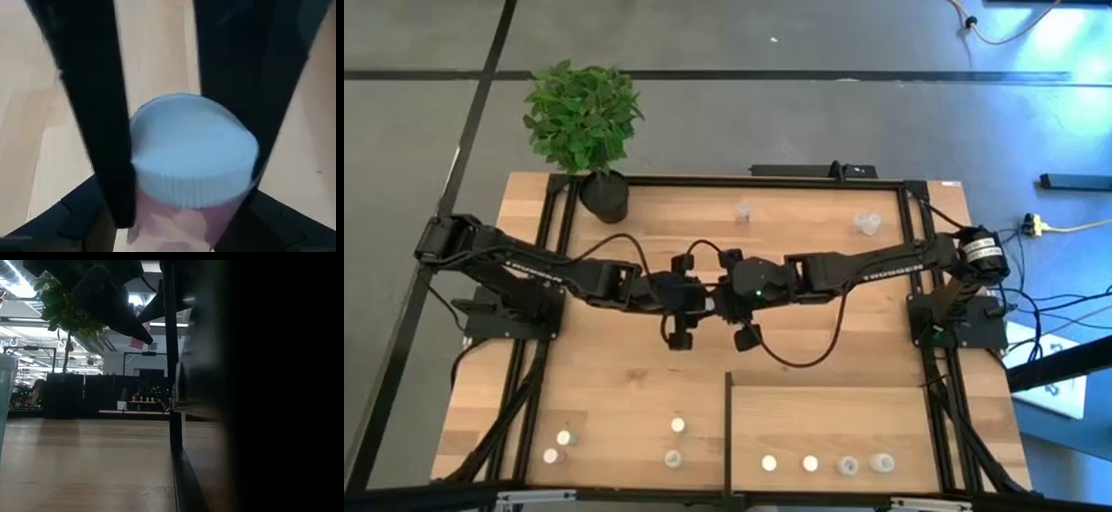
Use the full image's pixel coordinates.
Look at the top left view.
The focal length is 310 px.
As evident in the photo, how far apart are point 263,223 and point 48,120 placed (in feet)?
0.90

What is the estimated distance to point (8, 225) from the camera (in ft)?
0.83

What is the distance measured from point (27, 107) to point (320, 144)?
0.27 metres

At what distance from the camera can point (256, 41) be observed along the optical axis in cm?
6.7

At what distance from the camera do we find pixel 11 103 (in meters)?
0.32

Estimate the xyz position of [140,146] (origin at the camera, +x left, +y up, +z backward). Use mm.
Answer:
(6, -4, -64)

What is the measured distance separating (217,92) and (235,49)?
1.2 cm

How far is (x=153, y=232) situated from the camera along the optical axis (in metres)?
0.07

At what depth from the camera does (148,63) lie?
322mm

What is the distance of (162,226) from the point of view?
0.07 m

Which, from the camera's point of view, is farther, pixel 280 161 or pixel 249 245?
pixel 280 161

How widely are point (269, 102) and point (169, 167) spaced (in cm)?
2.6

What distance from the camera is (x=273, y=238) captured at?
6.1 centimetres

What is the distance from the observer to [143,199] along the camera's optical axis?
67 millimetres

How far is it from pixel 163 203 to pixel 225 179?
1.3 cm

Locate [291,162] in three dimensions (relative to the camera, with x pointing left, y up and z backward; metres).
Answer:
(-0.096, -0.029, -0.256)

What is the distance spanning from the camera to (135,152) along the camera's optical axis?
63 mm

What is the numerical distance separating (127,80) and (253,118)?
0.841 ft

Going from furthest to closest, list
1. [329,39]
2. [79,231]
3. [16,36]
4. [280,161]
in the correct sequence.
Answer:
[16,36] > [329,39] > [280,161] > [79,231]

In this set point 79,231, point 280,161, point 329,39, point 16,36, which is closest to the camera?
point 79,231

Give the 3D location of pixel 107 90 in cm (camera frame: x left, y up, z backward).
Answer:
(1.1, 0.7, -5.6)

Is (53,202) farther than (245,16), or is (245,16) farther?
(53,202)
